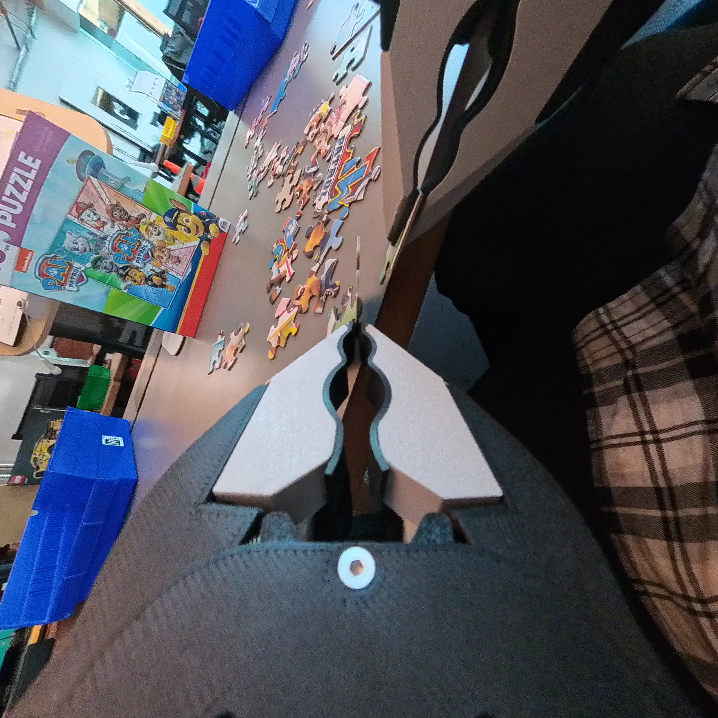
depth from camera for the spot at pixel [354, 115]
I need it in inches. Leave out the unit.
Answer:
9.5
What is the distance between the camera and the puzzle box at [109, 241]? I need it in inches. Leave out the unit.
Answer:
14.0
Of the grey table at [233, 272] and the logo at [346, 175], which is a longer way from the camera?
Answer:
grey table
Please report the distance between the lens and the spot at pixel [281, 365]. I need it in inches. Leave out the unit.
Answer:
8.9
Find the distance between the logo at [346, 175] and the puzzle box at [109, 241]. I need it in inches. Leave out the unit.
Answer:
12.4
